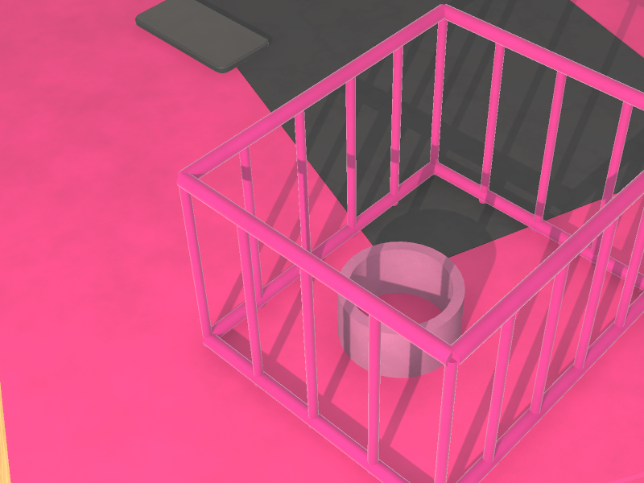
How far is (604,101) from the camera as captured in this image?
990 millimetres

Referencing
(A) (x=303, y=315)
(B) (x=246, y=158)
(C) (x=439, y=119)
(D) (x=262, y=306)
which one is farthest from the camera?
(C) (x=439, y=119)

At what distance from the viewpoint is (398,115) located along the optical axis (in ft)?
2.706

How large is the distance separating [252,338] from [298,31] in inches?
18.40

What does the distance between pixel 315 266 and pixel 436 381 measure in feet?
0.639

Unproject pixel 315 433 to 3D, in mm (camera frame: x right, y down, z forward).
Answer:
(-4, 134, 727)

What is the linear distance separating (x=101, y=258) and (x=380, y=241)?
0.752 ft

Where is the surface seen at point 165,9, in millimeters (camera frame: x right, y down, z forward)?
(-167, -247, 1111)

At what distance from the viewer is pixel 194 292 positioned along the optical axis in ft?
2.712

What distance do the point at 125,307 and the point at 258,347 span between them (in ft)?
0.473

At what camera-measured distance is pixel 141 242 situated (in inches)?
34.21

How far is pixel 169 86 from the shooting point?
102.6 centimetres

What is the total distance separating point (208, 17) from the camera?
1097 mm

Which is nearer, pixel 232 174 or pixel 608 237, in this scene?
pixel 608 237

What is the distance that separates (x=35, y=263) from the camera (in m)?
0.855

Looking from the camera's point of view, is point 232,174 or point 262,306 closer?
point 262,306

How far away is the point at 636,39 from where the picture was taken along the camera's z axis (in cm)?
106.4
